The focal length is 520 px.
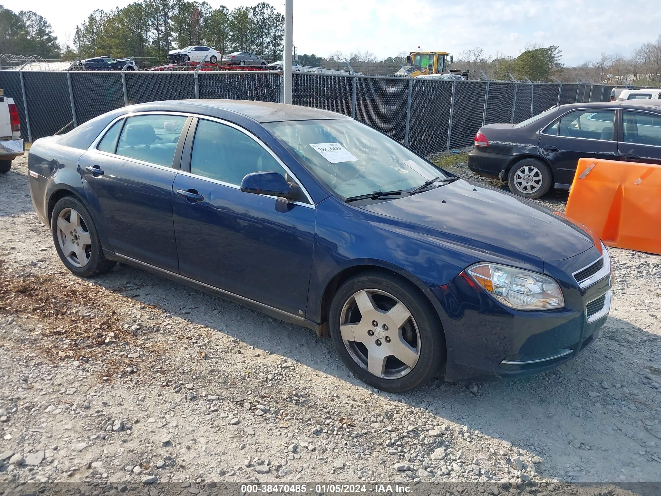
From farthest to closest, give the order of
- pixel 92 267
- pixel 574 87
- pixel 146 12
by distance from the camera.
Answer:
pixel 146 12
pixel 574 87
pixel 92 267

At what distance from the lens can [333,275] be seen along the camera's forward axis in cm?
322

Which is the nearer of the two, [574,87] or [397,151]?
[397,151]

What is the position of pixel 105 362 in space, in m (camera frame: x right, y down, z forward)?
(-1.52, 0.77, 3.52)

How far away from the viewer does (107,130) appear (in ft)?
15.1

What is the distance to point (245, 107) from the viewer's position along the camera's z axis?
4.09m

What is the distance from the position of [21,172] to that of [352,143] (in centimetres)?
875

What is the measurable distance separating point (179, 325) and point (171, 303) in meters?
0.45

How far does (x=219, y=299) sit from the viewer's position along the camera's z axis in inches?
181

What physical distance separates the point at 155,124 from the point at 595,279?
136 inches

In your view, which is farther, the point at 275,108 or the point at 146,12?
the point at 146,12

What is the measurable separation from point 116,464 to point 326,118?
2.91 metres

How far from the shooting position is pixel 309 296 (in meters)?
3.39

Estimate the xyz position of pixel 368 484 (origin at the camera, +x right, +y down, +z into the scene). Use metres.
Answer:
(0.18, 1.14, 2.52)

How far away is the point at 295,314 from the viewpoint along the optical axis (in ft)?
11.5

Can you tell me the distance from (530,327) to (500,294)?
0.24 m

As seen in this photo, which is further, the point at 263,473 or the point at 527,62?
the point at 527,62

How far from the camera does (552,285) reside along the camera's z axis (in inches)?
114

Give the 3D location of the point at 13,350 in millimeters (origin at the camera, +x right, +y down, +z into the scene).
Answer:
(-2211, 714, 3631)

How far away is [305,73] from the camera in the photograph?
8977 mm

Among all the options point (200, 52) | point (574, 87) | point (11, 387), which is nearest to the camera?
point (11, 387)

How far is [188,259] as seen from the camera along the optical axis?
3.94m

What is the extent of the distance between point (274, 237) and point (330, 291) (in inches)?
20.3
